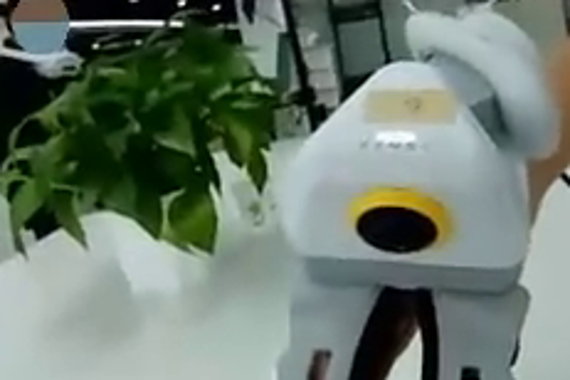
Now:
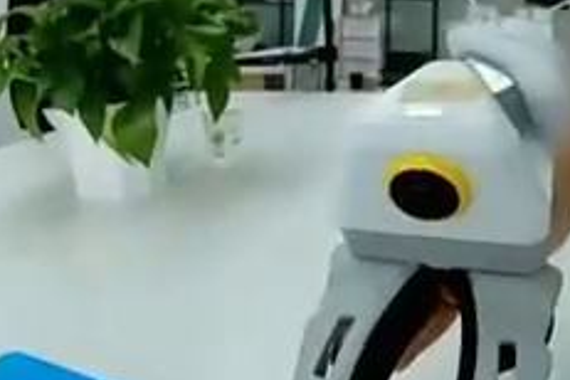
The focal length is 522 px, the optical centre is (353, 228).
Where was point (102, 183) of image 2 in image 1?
[156, 277]
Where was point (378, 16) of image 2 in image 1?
[327, 45]
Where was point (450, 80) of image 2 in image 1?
moved
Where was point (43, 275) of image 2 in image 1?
out of view
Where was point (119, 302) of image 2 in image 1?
out of view
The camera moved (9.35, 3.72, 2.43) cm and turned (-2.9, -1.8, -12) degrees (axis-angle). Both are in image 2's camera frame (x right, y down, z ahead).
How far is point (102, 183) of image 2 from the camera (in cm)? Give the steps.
Same point in image 1: (156, 277)
Lens distortion: too large to triangulate
Depth ≈ 62.9 cm
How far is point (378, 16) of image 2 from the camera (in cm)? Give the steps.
Same point in image 1: (327, 45)
Lens distortion: too large to triangulate
Depth ≈ 549.3 cm
